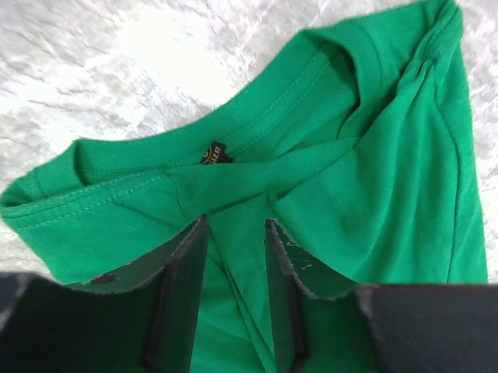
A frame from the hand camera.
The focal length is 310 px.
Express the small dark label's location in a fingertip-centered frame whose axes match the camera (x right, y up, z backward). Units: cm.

(-1.1, 3.5, -0.9)

